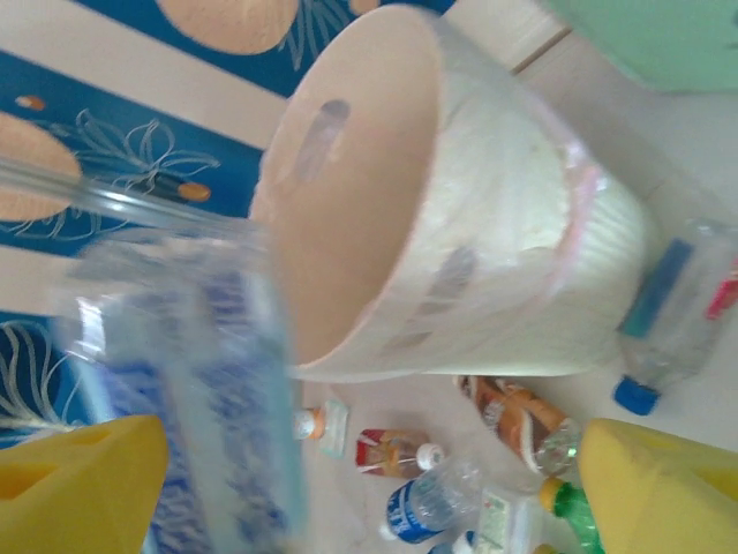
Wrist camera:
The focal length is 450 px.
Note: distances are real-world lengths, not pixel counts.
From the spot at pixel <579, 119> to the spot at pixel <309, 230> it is 328 millimetres.
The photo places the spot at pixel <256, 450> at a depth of 133 millimetres.
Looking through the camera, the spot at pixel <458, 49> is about 245 millimetres away.
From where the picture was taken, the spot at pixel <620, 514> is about 80 millimetres away.
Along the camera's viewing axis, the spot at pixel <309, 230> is 457 millimetres out.
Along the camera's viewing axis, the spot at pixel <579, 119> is 506 millimetres out.
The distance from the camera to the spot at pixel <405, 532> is 513 millimetres.
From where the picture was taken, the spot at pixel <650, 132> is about 436 millimetres away.
